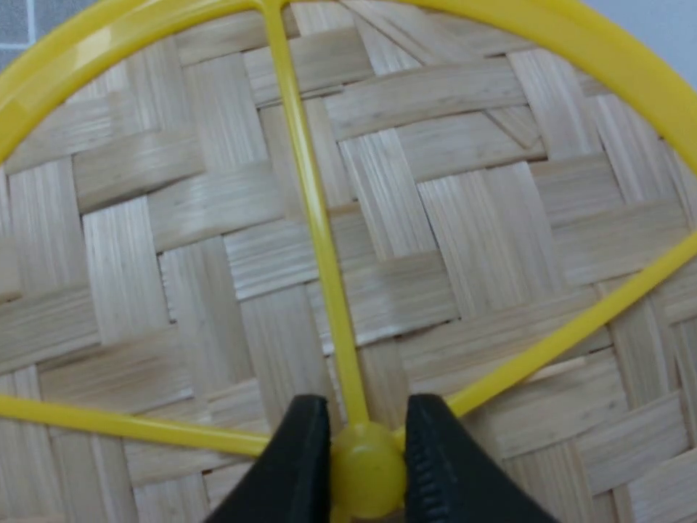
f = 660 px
How far away does point (272, 420) sit from the point where this was shot? Roughly is fine. I'd say 12 centimetres.
How far away does point (187, 169) sit from the point where this was shot? Roughly is fine. I'd say 13 centimetres.
How far away does point (695, 220) sit from the point where this was shot? Roughly is fine. I'd say 13 centimetres.
How far away does point (404, 171) sit from the point where this was shot? Roughly is fine. I'd say 13 centimetres.
How far away does point (293, 434) sit from the point where this was shot? Roughly is fine. I'd say 10 centimetres.
How far away does point (4, 381) sit from the point where this was shot? Roughly is fine. I'd say 12 centimetres.
Estimate the real-world distance between point (273, 402) and point (293, 434). Roughly is fine. ~2 centimetres
Estimate the camera's range to point (273, 402). Roughly is fine. Roughly 12 centimetres.
